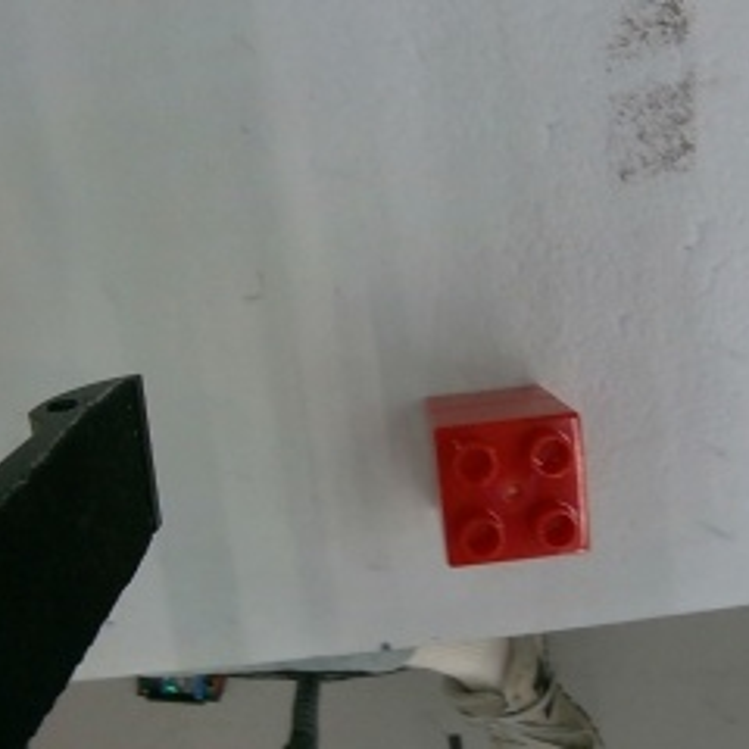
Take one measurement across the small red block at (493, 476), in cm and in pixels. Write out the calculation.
True size ≈ 3.0 cm
Edges: (442, 482), (581, 466)
Size in the image = √((581 - 442)² + (482 - 466)²) = 140 px
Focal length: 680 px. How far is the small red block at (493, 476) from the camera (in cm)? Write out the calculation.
Depth = focal length · true size / size in the image = 680 · 3.0 / 140 = 14.6 cm
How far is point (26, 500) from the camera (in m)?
0.07
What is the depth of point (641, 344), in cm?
18.4
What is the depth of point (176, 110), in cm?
17.3
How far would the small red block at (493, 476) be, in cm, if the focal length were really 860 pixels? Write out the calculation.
Depth = focal length · true size / size in the image = 860 · 3.0 / 140 = 18.4 cm
